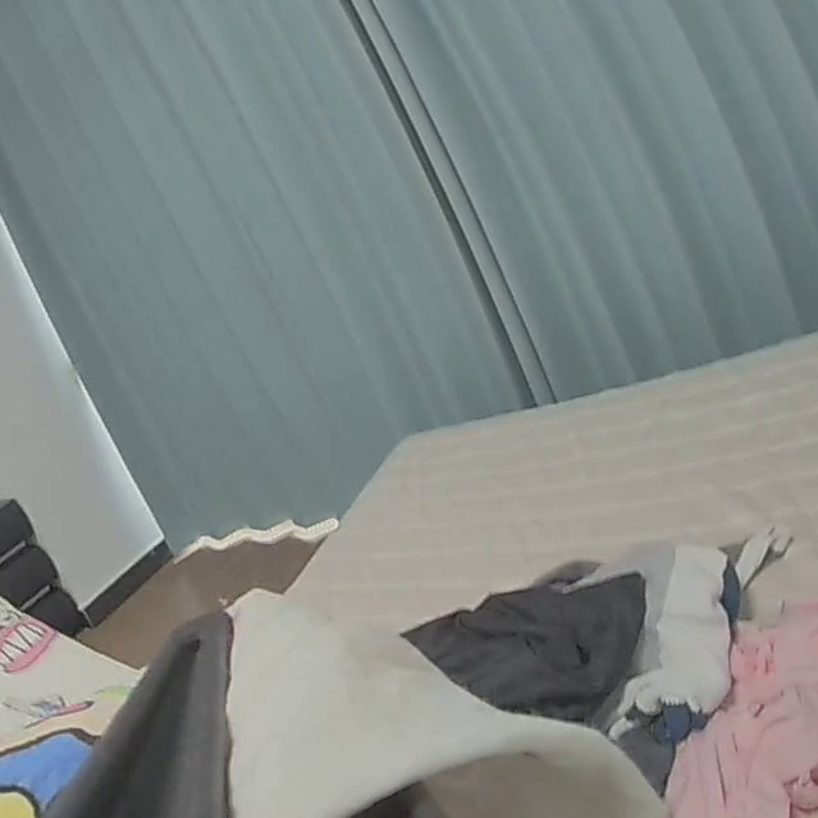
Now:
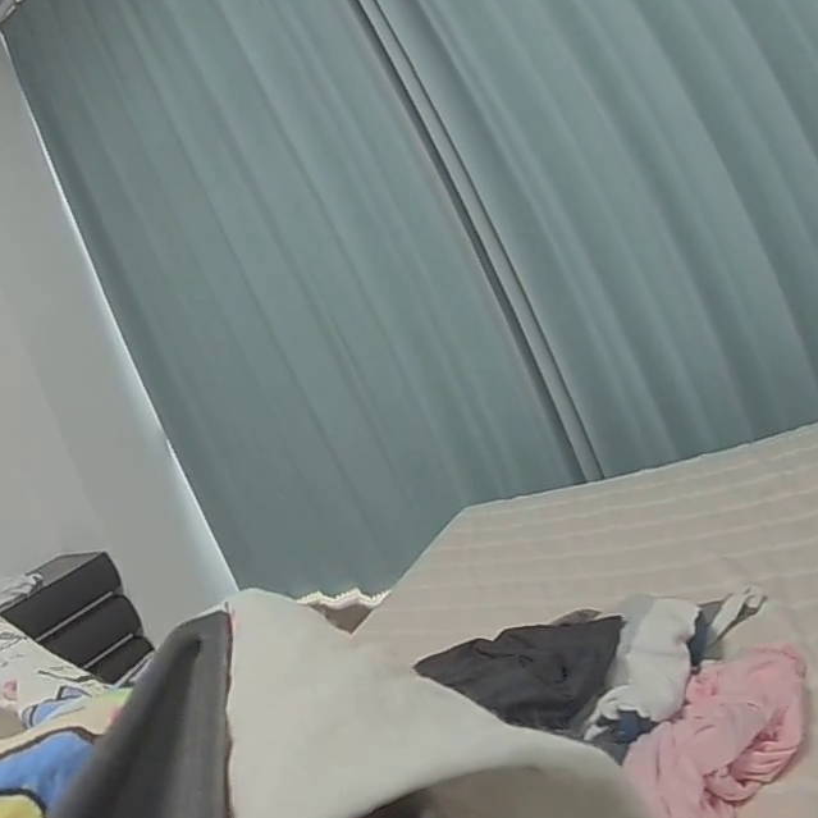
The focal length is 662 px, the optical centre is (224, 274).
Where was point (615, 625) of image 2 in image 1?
[634, 586]
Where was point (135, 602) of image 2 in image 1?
[50, 552]
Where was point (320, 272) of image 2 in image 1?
[237, 179]
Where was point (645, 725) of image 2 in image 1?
[696, 719]
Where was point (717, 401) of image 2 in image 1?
[680, 315]
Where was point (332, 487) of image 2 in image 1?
[256, 417]
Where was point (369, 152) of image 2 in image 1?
[292, 43]
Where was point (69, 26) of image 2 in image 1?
out of view
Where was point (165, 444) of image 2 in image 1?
[74, 378]
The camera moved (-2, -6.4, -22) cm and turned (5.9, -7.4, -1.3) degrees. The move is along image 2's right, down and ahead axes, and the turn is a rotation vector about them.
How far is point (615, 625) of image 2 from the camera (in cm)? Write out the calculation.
In image 1: (634, 586)
Lens distortion: too large to triangulate
Depth by eye ≈ 66.3 cm
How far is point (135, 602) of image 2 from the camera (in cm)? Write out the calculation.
In image 1: (50, 552)
Lens distortion: too large to triangulate
Depth by eye ≈ 237.3 cm
